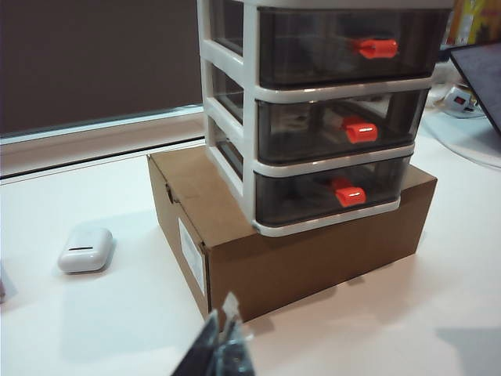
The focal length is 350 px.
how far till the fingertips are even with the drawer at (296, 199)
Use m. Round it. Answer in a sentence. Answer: Along where the gripper points, the separation between its tips and the drawer at (296, 199) is 0.16 meters.
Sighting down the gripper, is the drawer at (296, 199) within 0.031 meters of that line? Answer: no
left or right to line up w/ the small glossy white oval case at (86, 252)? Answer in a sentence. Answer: The small glossy white oval case at (86, 252) lies to the gripper's left.
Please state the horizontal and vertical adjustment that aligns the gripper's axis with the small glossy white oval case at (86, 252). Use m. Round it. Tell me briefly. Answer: Shift 0.15 meters to the left and 0.14 meters down.
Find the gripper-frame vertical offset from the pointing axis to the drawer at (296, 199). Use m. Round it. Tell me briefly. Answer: It's 0.05 meters down.
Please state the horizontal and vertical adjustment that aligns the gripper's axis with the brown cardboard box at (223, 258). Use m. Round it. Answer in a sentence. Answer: The gripper should go 0.02 meters to the left and 0.09 meters down.
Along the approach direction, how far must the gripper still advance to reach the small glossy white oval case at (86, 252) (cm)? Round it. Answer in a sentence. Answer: The approach-axis offset between the TCP and the small glossy white oval case at (86, 252) is 20 centimeters.
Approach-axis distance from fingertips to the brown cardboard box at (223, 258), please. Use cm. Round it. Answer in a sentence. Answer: The approach-axis offset between the TCP and the brown cardboard box at (223, 258) is 13 centimeters.
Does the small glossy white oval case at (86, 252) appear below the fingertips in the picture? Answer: No.
